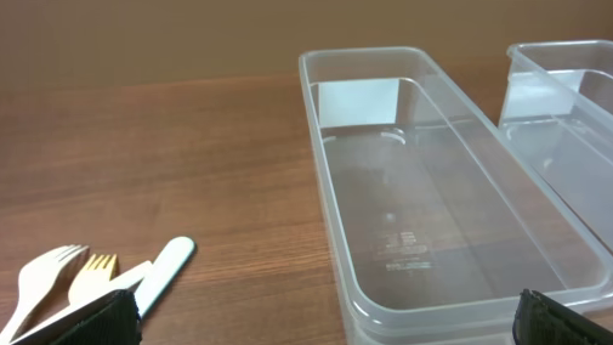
Tell me if the point at (482, 117) is farther away than the point at (526, 248).
Yes.
Now determine: the point at (399, 238) or the point at (203, 43), which is farther from the camera?
The point at (203, 43).
Depth of the point at (162, 270) from the viewer?
Roughly 12.0 inches.
